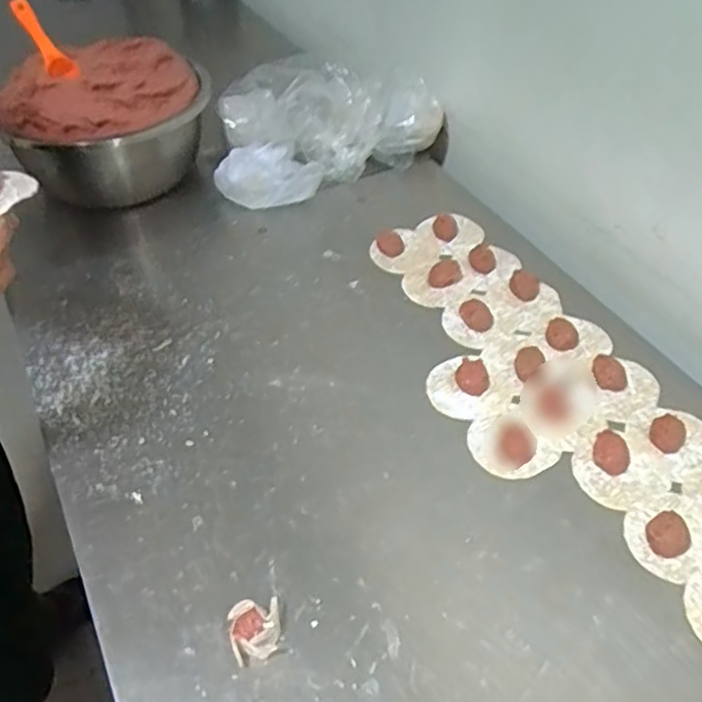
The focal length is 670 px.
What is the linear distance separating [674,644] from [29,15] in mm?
906

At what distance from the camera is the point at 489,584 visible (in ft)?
1.780

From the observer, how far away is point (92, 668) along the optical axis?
1.192 meters

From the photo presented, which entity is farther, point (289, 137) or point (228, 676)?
point (289, 137)

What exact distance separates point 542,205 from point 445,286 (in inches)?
9.96

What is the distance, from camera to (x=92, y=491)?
0.609 m

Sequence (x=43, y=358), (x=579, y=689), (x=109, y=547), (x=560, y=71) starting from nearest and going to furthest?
1. (x=579, y=689)
2. (x=109, y=547)
3. (x=43, y=358)
4. (x=560, y=71)

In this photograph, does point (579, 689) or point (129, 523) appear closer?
point (579, 689)

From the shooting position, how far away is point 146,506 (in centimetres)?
59.9

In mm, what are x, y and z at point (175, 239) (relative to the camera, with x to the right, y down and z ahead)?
(-228, -145, 874)

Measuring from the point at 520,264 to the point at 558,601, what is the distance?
0.404 m

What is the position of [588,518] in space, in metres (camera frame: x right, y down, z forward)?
(0.205, 0.144, 0.580)

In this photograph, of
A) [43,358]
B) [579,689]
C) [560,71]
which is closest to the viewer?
[579,689]

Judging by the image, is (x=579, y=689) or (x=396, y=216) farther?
(x=396, y=216)

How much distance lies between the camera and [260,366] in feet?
2.333

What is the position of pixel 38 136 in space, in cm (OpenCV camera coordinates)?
(-38.7, -26.6, 83.5)

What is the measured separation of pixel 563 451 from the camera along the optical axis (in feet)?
2.048

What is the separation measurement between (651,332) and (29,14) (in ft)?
2.599

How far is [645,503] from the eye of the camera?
588mm

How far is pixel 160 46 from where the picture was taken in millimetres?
882

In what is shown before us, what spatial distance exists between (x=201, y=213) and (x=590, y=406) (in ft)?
1.776

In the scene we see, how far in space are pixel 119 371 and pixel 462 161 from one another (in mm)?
579

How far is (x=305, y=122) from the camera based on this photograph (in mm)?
889
